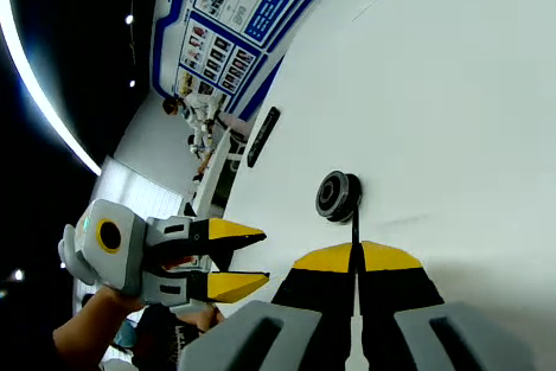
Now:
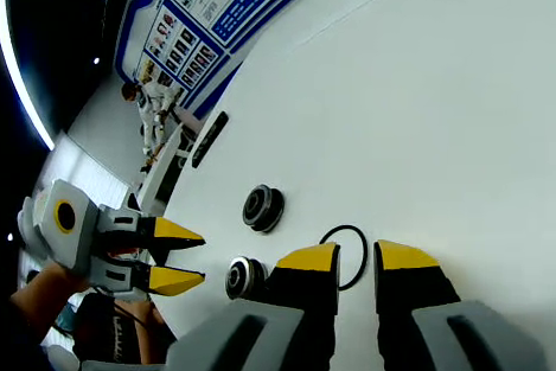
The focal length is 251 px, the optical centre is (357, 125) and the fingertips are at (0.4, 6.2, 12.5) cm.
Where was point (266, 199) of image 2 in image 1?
[342, 186]
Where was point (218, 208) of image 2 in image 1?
[285, 202]
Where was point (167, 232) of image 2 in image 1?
[223, 233]
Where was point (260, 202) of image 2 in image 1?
[336, 189]
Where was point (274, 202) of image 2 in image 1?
[352, 188]
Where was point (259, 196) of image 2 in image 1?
[333, 183]
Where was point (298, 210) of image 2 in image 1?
[377, 195]
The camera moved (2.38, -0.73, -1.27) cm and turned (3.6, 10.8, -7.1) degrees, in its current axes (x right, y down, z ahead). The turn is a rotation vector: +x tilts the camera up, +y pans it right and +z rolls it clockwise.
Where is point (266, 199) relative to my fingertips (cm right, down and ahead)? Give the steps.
Same point in image 1: (342, 186)
Lens distortion: too large to triangulate
Estimated depth ≈ 20.1 cm
Right of the camera ≈ -7.9 cm
Down from the camera ≈ 6.5 cm
From the fingertips = (right, down, depth) - fingertips = (-7.9, 6.5, 20.1) - (0.4, 6.2, 12.5) = (-8.3, 0.3, 7.6) cm
Between the fingers? no
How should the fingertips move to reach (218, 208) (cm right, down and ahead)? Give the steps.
Same point in image 1: (285, 202)
Lens distortion: too large to triangulate
Estimated depth ≈ 30.0 cm
Right of the camera ≈ -19.4 cm
Down from the camera ≈ 11.6 cm
From the fingertips = (right, down, depth) - fingertips = (-19.4, 11.6, 30.0) - (0.4, 6.2, 12.5) = (-19.8, 5.4, 17.5) cm
Between the fingers? no
